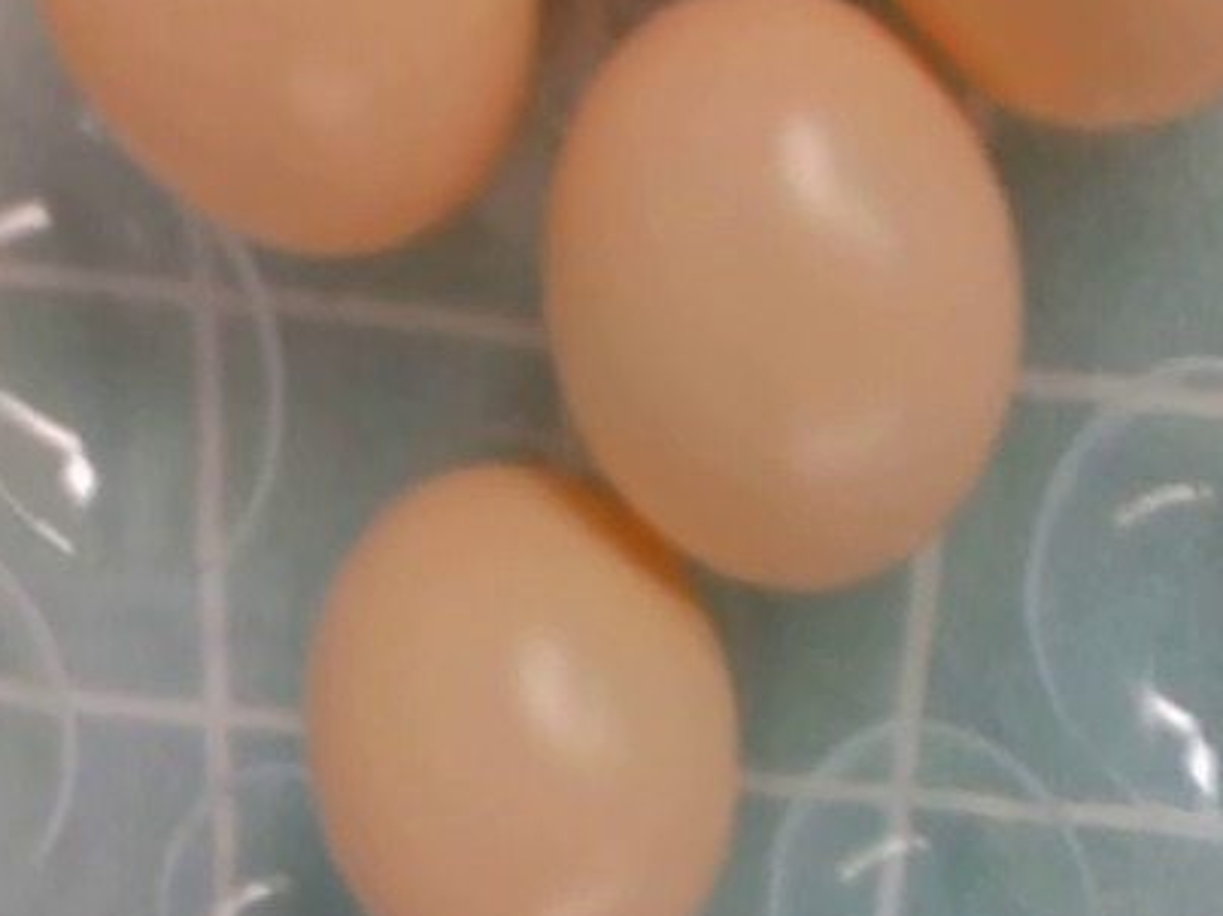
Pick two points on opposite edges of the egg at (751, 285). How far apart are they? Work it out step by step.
Real span ≈ 4.1 cm
Endpoints: (547, 285), (1021, 285)
Span in pixels = 1021 − 547 = 474 px
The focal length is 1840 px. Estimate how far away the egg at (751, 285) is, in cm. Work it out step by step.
Distance from the camera = focal length × real span ÷ span in pixels = 1840 × 4.1 ÷ 474 = 15.9 cm
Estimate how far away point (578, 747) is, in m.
0.169
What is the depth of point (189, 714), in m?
0.217
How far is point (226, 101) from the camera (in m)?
0.154
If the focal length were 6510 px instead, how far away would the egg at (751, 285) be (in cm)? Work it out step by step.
Distance from the camera = focal length × real span ÷ span in pixels = 6510 × 4.1 ÷ 474 = 56.3 cm
